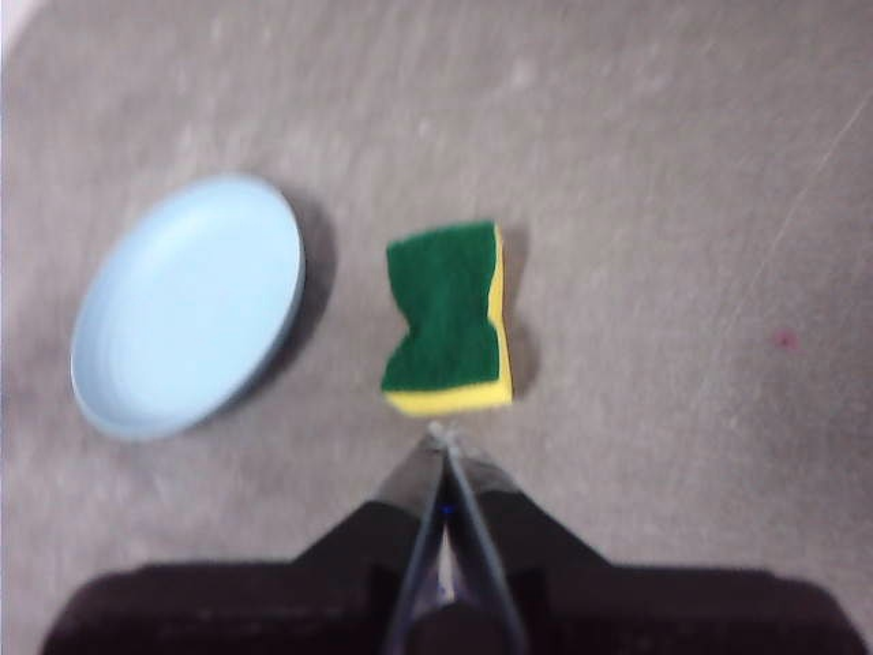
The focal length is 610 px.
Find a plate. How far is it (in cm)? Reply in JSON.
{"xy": [193, 303], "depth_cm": 44.8}
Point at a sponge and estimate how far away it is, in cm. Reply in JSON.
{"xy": [446, 367], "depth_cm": 31.0}
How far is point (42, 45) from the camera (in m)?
0.78
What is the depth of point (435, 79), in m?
0.45
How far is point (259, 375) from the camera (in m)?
0.41
